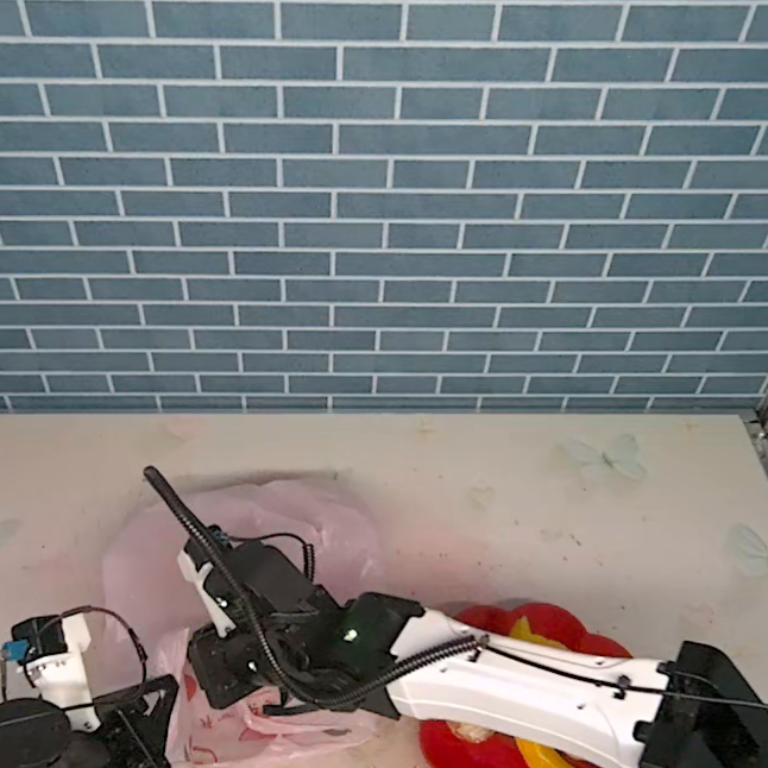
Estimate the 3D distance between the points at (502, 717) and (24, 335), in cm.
87.6
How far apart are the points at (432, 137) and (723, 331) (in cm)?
50.2
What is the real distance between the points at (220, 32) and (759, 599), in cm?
87.9
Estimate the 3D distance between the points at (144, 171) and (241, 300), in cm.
20.3
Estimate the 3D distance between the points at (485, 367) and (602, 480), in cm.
22.1
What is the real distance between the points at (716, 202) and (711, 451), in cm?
35.8
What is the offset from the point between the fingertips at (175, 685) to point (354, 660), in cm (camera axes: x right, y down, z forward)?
14.7, -4.2, -11.3
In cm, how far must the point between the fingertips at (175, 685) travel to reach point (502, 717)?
29.7
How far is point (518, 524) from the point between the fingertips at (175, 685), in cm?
54.6
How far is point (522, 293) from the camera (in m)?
1.112
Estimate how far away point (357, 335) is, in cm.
117.1
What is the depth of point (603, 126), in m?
0.947
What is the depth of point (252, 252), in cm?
107.0
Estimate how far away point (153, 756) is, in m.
0.633
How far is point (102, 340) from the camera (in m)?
1.181
